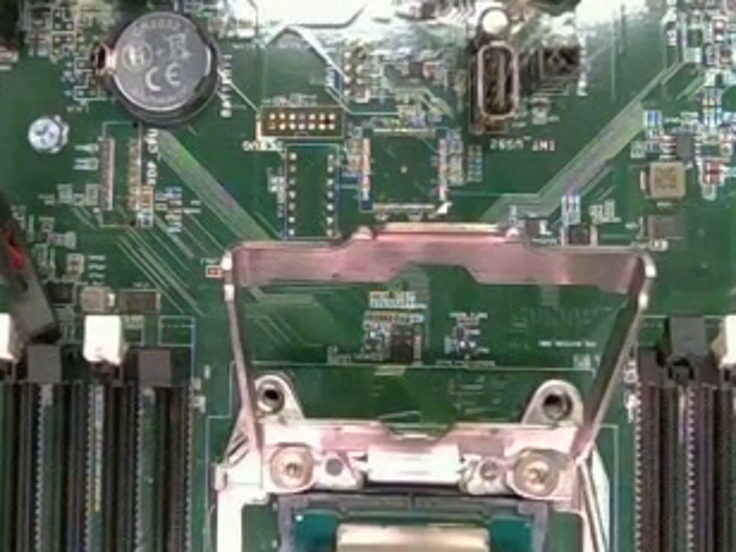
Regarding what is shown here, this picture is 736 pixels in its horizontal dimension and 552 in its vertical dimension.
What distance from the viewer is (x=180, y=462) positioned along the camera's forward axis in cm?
18.5

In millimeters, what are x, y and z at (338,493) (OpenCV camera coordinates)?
(-6, 41, 183)

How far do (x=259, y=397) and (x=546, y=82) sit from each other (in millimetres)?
84

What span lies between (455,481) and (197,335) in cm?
5.7

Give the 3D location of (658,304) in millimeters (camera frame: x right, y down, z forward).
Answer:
(56, 5, 190)

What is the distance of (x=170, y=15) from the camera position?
0.182 metres

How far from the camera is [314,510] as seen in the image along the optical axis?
18.3cm

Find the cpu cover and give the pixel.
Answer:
[438, 268]

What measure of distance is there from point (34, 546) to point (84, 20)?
0.347 feet

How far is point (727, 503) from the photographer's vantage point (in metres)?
0.186

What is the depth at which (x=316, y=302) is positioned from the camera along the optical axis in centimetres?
18.9

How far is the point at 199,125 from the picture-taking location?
0.189 meters

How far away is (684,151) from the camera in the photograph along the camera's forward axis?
0.622ft

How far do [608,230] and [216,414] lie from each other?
0.279 feet

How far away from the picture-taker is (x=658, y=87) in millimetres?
190
